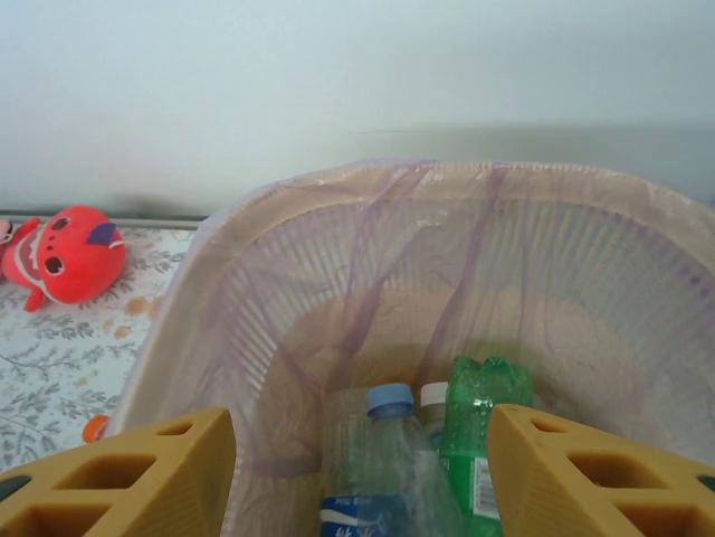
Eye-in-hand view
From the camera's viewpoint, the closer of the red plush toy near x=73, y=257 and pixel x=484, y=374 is pixel x=484, y=374.
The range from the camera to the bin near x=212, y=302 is 204 mm.
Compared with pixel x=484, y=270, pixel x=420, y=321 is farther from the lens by 55 mm.
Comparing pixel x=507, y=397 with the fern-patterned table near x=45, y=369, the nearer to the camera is pixel x=507, y=397.
